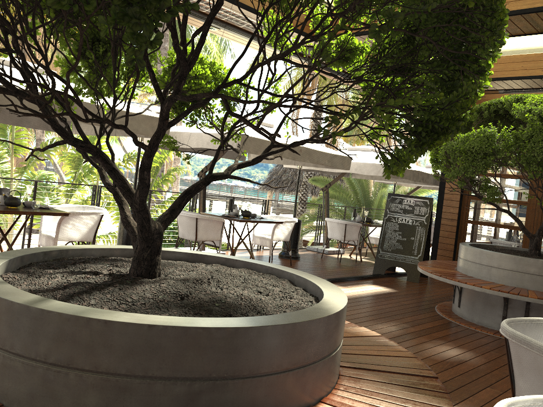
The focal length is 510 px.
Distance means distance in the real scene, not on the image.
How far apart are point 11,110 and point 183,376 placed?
91cm

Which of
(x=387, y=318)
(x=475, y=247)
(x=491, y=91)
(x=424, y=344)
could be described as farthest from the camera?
(x=491, y=91)

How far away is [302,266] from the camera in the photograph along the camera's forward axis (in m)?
8.64

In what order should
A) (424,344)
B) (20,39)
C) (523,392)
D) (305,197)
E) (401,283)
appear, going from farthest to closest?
1. (305,197)
2. (401,283)
3. (424,344)
4. (523,392)
5. (20,39)

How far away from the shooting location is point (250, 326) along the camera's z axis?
5.49 feet

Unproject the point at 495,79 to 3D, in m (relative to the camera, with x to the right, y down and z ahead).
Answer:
(2.88, -1.59, 6.50)

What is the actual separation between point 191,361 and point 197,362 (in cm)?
2

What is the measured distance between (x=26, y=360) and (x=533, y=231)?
28.9ft

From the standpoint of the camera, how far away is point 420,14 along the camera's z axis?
74.1 inches

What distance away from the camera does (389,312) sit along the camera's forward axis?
19.4ft

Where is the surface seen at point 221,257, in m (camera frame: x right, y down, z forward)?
(-0.29, 0.32, 3.06)

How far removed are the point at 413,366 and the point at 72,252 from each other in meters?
1.83

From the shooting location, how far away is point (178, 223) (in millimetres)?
7264

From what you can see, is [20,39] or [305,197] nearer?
[20,39]

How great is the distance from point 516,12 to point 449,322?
10.9ft

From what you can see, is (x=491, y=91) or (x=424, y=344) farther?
(x=491, y=91)

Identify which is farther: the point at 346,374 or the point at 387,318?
the point at 387,318

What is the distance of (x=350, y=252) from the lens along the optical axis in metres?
11.5

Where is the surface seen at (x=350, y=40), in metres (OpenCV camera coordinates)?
(0.47, -0.97, 3.02)

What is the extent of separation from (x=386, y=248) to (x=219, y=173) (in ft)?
21.3

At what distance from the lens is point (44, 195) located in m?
12.3

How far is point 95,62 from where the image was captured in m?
3.05

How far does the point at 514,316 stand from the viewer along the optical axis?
5.46 m
